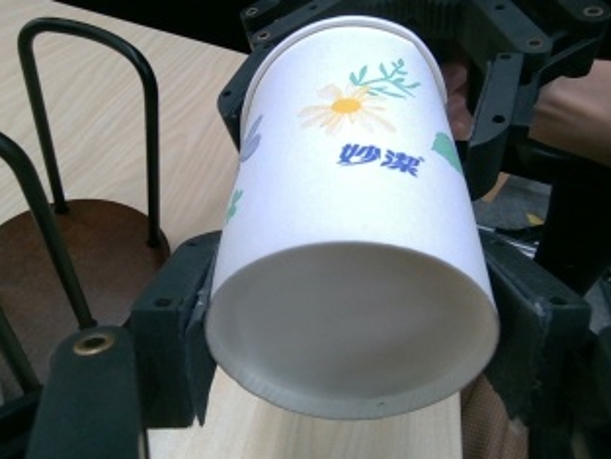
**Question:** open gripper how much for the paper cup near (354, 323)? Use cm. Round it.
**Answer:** roughly 4cm

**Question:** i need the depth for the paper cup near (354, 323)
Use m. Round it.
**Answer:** roughly 0.07m

